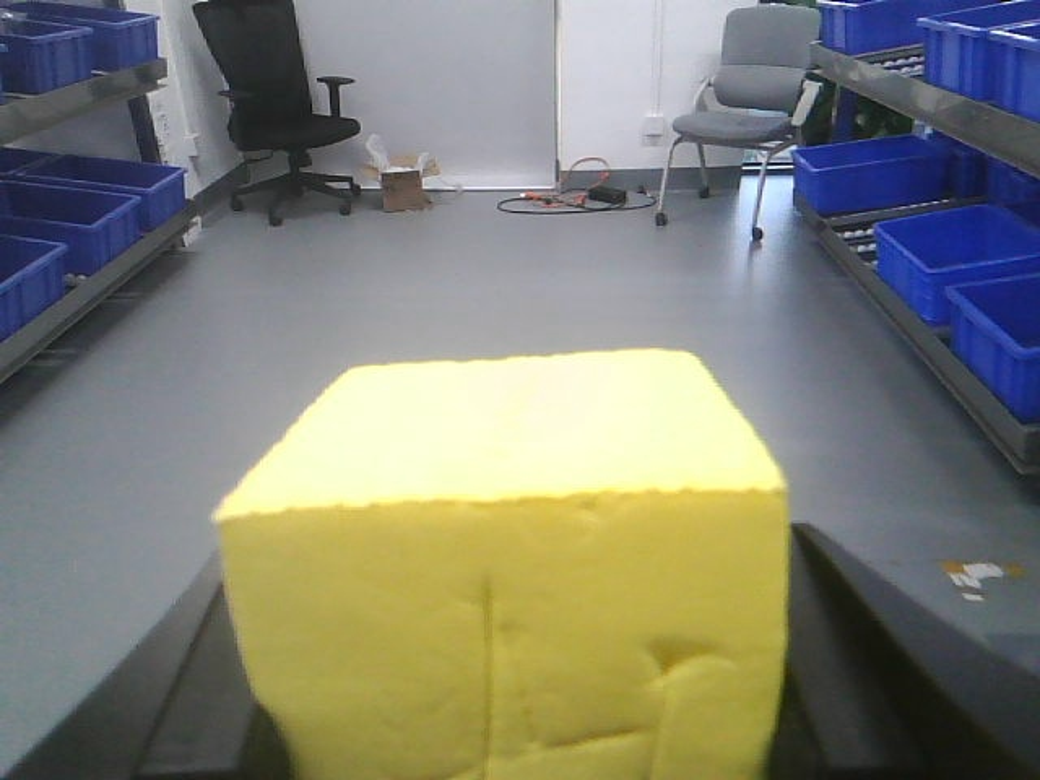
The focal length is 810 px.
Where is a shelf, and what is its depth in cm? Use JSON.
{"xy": [98, 291], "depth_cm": 258.9}
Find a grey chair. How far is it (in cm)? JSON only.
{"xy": [741, 96], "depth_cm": 356.6}
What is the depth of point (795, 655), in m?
0.089
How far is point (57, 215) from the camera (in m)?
2.809
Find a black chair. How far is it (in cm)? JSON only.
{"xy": [277, 96], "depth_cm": 380.2}
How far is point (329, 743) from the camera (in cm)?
8.3
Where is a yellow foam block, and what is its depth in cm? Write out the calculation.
Location: (506, 551)
Edges: (221, 564), (788, 564)
Apparent size = 788 - 221 = 567 px
Physical size ≈ 5.5 cm
Distance = focal length × physical size / apparent size = 810 × 5.5 / 567 = 7.9 cm
